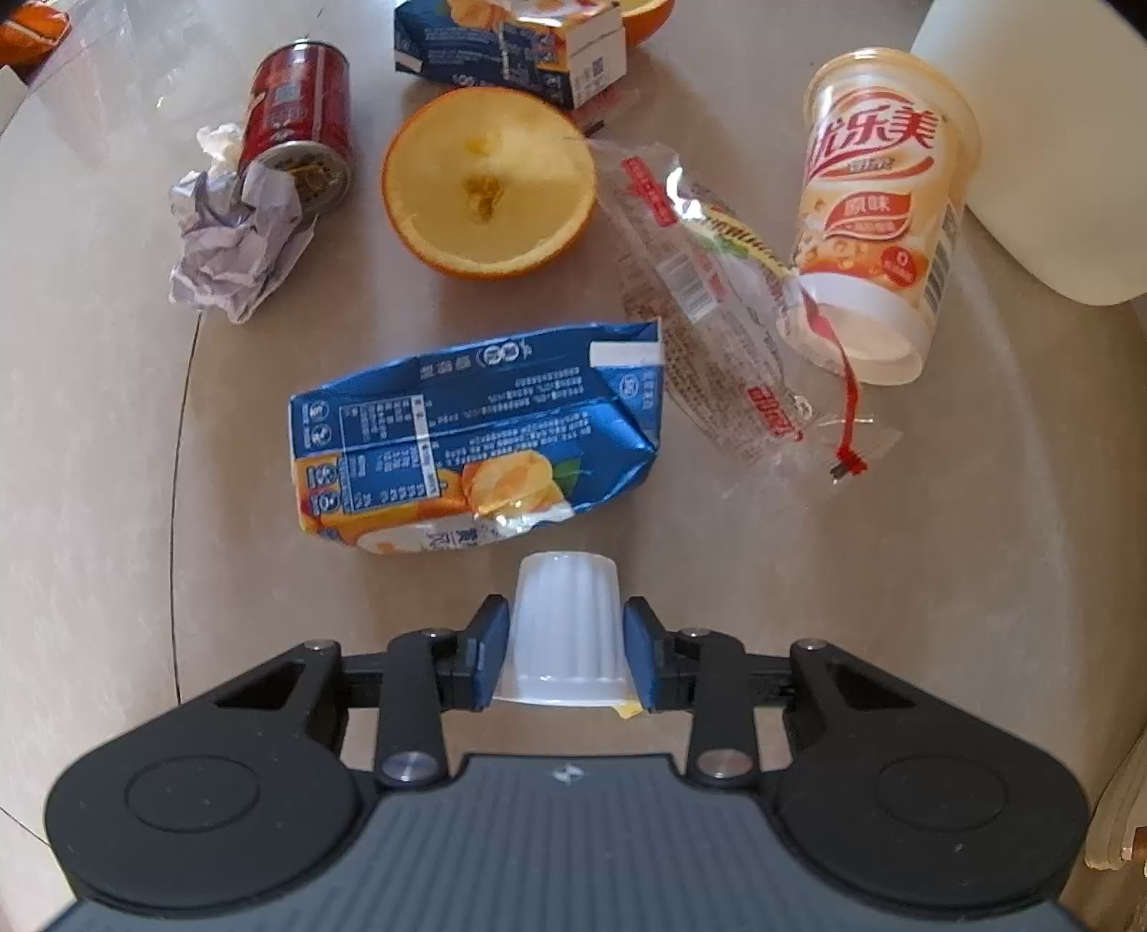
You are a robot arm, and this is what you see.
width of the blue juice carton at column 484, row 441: 5.4 centimetres
